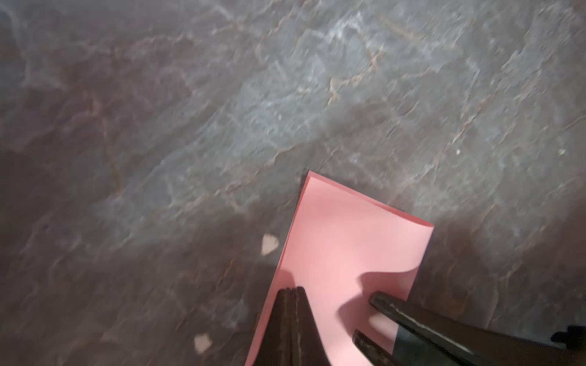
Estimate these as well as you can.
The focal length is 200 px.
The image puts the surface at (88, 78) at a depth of 3.4 inches.
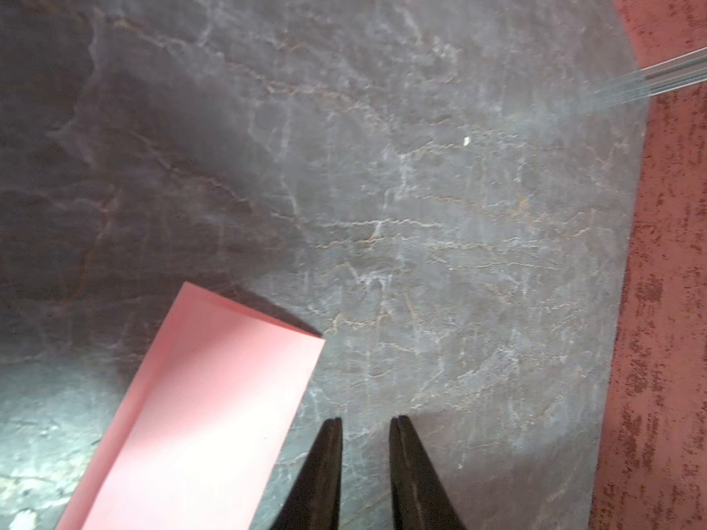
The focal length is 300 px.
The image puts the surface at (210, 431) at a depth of 5.3 inches.
